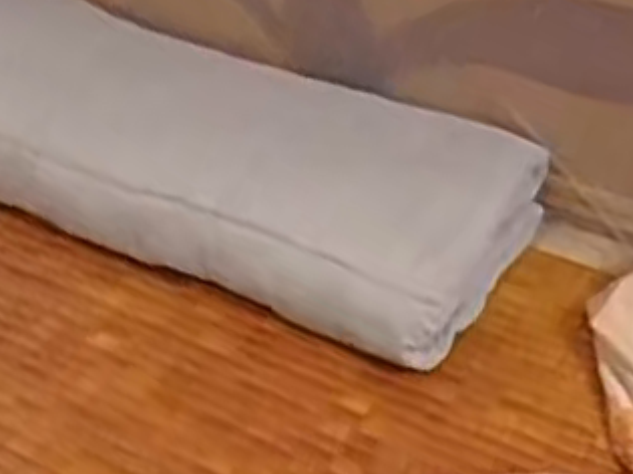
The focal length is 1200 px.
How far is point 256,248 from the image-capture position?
1.430 m

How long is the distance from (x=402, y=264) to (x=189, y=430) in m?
0.306

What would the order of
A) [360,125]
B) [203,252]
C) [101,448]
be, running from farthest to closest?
[360,125]
[203,252]
[101,448]

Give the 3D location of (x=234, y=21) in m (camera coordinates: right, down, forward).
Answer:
(-0.124, -0.326, 1.812)

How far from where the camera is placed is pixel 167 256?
1.480m

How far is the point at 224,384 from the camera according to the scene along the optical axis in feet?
4.483

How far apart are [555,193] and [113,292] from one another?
0.578 meters

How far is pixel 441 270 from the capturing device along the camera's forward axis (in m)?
1.443

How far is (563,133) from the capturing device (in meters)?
1.485

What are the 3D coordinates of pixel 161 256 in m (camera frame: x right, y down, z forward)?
(-0.190, 0.023, 1.485)

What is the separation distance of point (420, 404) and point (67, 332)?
1.422ft

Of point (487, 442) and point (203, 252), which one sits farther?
point (203, 252)

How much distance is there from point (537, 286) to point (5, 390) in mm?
656

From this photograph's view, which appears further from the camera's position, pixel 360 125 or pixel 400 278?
pixel 360 125

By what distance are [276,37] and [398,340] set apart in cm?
62.3

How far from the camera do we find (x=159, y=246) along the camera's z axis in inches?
58.00

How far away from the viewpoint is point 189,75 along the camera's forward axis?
1.691 m

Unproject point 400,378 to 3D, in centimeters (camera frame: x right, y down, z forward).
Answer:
(9.6, 16.1, 136.4)

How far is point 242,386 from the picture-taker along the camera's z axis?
1.364 metres

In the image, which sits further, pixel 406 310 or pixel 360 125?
pixel 360 125

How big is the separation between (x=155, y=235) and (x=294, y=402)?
0.279m

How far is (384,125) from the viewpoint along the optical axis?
1.596 metres

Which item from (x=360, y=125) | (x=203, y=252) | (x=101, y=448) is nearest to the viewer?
(x=101, y=448)
